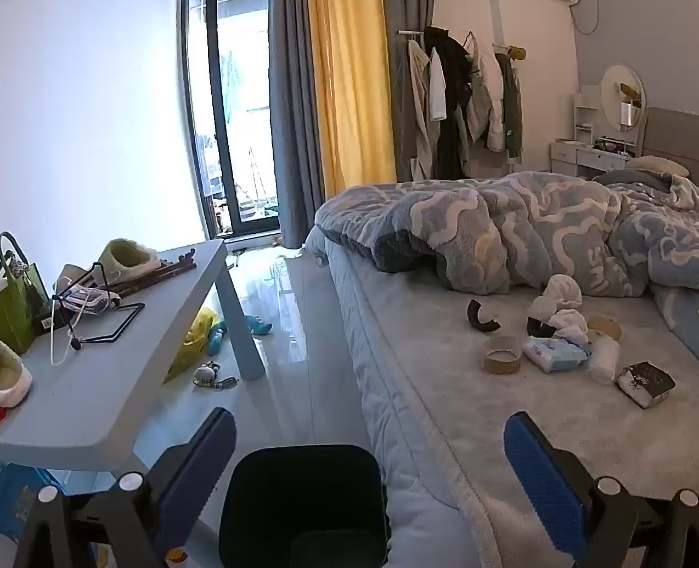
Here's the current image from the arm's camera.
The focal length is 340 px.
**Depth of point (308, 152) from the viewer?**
1901 millimetres

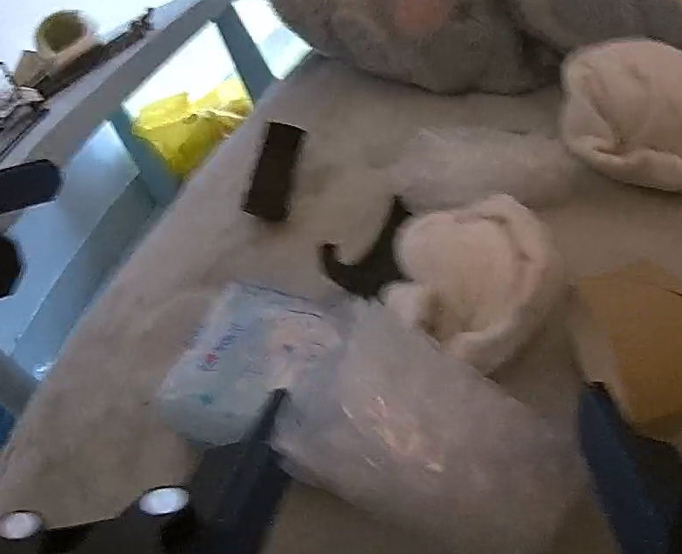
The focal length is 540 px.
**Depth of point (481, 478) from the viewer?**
99 millimetres

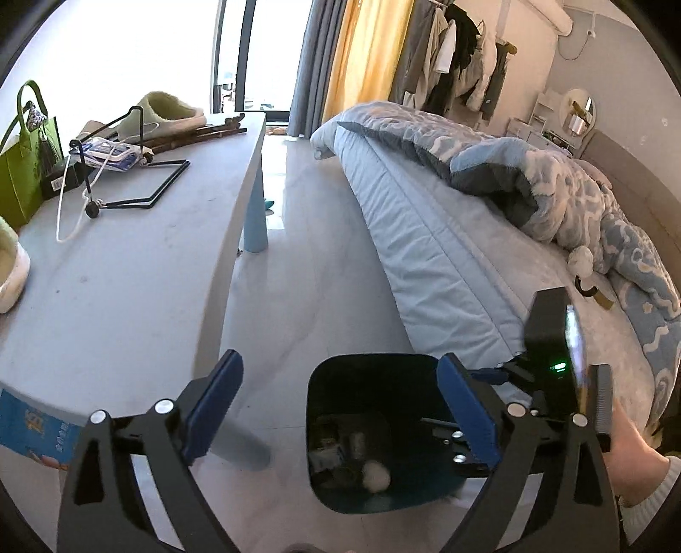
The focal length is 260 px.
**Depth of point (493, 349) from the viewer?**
294 millimetres

